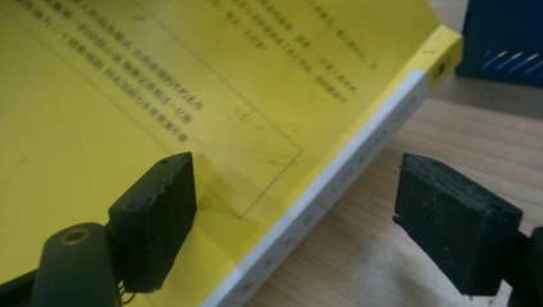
Q1. Is it the case that pixel <107, 63> lies farther from the camera than pixel <461, 133>? (yes/no)
A1. No.

Q2. Is it the case that pixel <69, 199> lies farther from the camera than pixel <312, 123>? (yes/no)
A2. No.

Q3. Is it the case that pixel <512, 139> lies farther from the camera than pixel <252, 65>? (yes/no)
A3. Yes.

